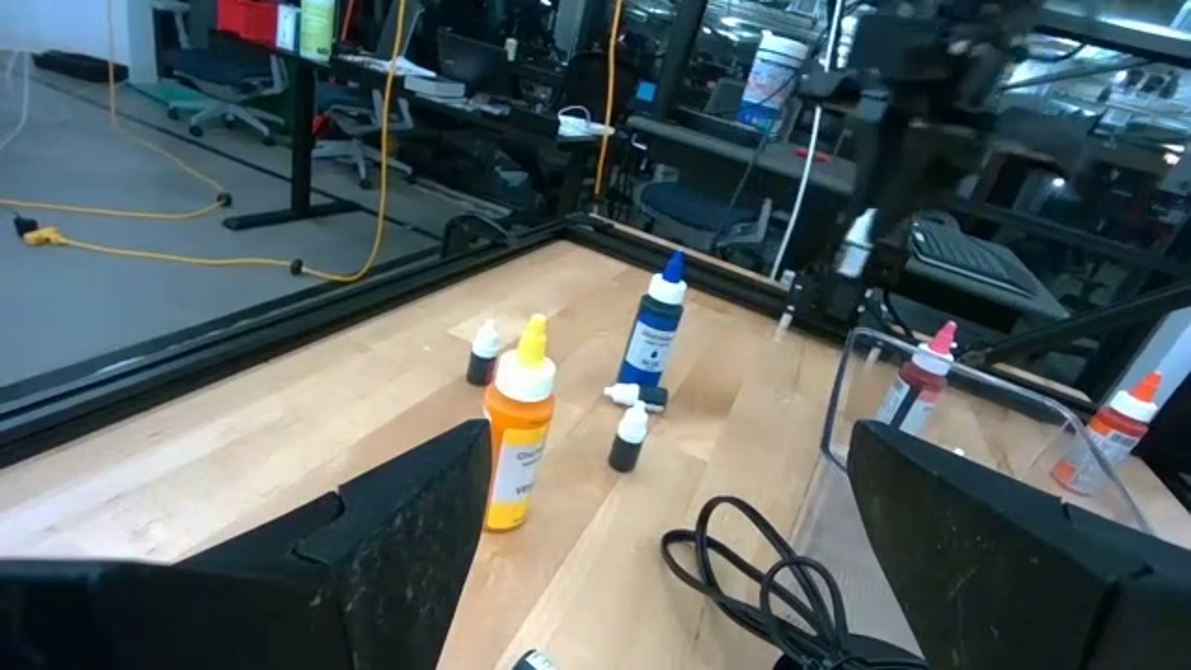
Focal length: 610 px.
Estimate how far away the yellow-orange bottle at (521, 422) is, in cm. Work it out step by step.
Physical span ≈ 2.9 cm
Edges: (490, 421), (548, 424)
Span in the image = sqrt((548 - 490)^2 + (424 - 421)^2) = 58 px
Depth = focal length * physical span / span in the image = 610 * 2.9 / 58 = 30.5 cm
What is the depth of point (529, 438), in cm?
30.1
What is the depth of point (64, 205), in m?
2.32
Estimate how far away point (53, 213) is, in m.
2.26
